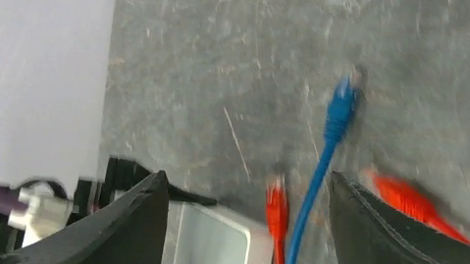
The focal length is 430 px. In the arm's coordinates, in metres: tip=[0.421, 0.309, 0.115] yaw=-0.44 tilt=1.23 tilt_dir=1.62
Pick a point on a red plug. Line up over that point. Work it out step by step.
Red plug: pixel (275, 200)
Spot straight below the gripper: (416, 178)
Offset right in the picture ≈ -0.101 m
Offset up in the picture ≈ -0.015 m
Picture right, in the arm's axes = (cos(yaw), sin(yaw)) = (cos(-0.44), sin(-0.44)) = (0.905, -0.426)
Picture up, in the arm's axes = (-sin(yaw), cos(yaw)) = (0.426, 0.905)
Move = offset right * picture right + offset up * picture up = -0.101 * (0.905, -0.426) + (-0.015) * (0.426, 0.905) = (-0.098, 0.029) m
Target = tip + move = (0.421, 0.309) + (-0.098, 0.029) = (0.323, 0.338) m
Distance to move = sqrt((-0.098)^2 + 0.029^2) = 0.102 m
Lined up before the move (within 0.02 m)? 0.102 >= 0.02, so no
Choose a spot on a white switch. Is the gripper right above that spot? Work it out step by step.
White switch: pixel (224, 261)
Spot straight below the gripper: (416, 178)
Offset right in the picture ≈ -0.144 m
Offset up in the picture ≈ -0.060 m
Picture right, in the arm's axes = (cos(yaw), sin(yaw)) = (cos(-0.44), sin(-0.44)) = (0.905, -0.426)
Picture up, in the arm's axes = (-sin(yaw), cos(yaw)) = (0.426, 0.905)
Move = offset right * picture right + offset up * picture up = -0.144 * (0.905, -0.426) + (-0.060) * (0.426, 0.905) = (-0.156, 0.007) m
Target = tip + move = (0.421, 0.309) + (-0.156, 0.007) = (0.265, 0.316) m
Distance to move = sqrt((-0.156)^2 + 0.007^2) = 0.156 m
Lined up (within 0.02 m)? 0.156 >= 0.02, so no
